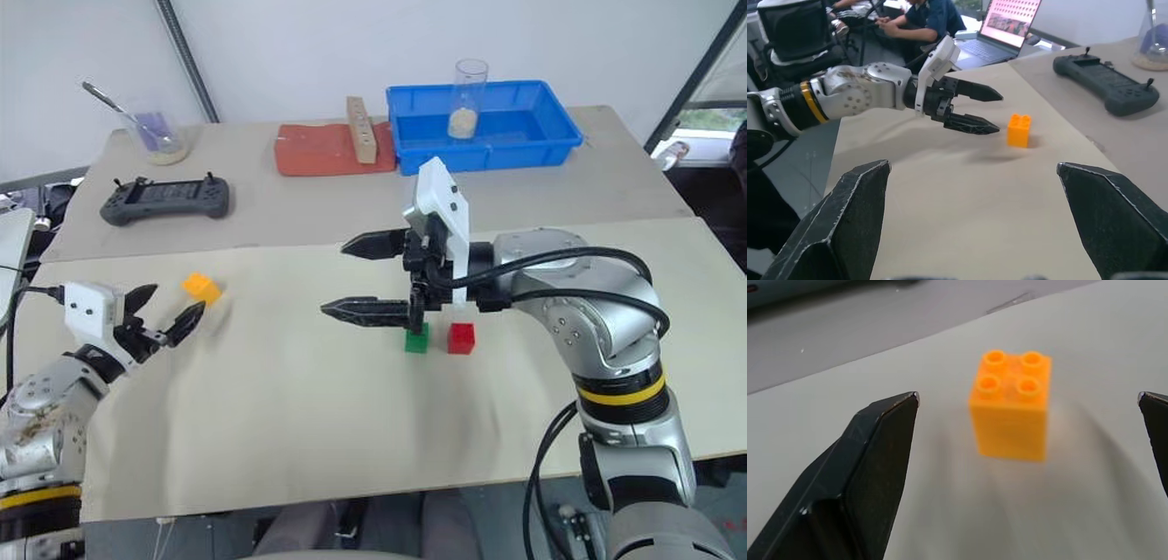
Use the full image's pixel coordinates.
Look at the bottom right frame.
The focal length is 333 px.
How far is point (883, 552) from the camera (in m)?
0.07
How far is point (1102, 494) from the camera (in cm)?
13.1
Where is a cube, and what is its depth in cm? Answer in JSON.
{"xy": [1011, 405], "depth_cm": 12.7}
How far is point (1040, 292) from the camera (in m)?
0.25
